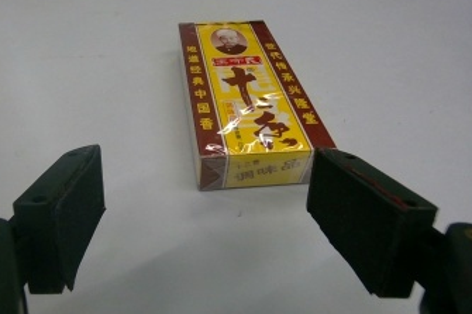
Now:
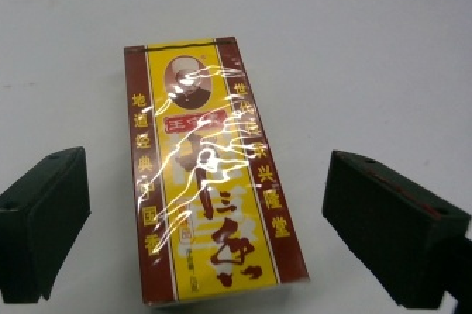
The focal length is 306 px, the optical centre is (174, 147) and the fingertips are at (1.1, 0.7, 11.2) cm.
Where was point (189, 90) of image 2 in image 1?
[230, 45]
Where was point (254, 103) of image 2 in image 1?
[281, 54]
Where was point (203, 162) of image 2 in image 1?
[244, 81]
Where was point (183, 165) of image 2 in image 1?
[229, 83]
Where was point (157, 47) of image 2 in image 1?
[204, 23]
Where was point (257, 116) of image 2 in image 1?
[284, 60]
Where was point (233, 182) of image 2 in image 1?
[269, 93]
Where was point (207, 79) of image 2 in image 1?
[244, 40]
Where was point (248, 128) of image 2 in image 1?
[278, 66]
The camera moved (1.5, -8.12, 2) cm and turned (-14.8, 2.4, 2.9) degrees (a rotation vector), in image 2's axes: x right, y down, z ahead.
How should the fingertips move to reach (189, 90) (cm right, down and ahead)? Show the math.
Match in image 1: (230, 45)
Lens distortion: small
With the camera's turn undone = (230, 45) rotated by (14.8, -2.4, -2.9) degrees = (215, -55)
Shift in y = -55 − 90 = -145 px
Pixels from centre = -55 − 147 = -202 px
Depth = (focal length × move down − pixels from centre × move ahead) ÷ shift = (306 × (-8.12) − (-202) × 2) ÷ (-145) = (-2484.72 − (-404)) ÷ (-145) = -2080.72 ÷ (-145) = 14.3 cm
Right of the camera = (x − centre x) × depth ÷ focal length = (189 − 174) × 14.3 ÷ 306 = 0.7 cm
Down from the camera = (y − centre y) × depth ÷ focal length = (90 − 147) × 14.3 ÷ 306 = -2.7 cm
From the fingertips = (right, down, depth) − fingertips = (0.7, -2.7, 14.3) − (1.1, 0.7, 11.2) = (-0.4, -3.4, 3.1) cm
Would closing now pinch that exact spot? no
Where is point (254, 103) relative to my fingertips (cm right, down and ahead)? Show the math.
Match in image 1: (281, 54)
Lens distortion: small
With the camera's turn undone = (281, 54) rotated by (14.8, -2.4, -2.9) degrees = (272, -46)
Shift in y = -46 − 103 = -149 px
Pixels from centre = -46 − 147 = -193 px
Depth = (focal length × move down − pixels from centre × move ahead) ÷ shift = (306 × (-8.12) − (-193) × 2) ÷ (-149) = (-2484.72 − (-386)) ÷ (-149) = -2098.72 ÷ (-149) = 14.1 cm
Right of the camera = (x − centre x) × depth ÷ focal length = (254 − 174) × 14.1 ÷ 306 = 3.7 cm
Down from the camera = (y − centre y) × depth ÷ focal length = (103 − 147) × 14.1 ÷ 306 = -2.0 cm
From the fingertips = (right, down, depth) − fingertips = (3.7, -2.0, 14.1) − (1.1, 0.7, 11.2) = (2.6, -2.7, 2.9) cm
Would closing now pinch that exact spot? no
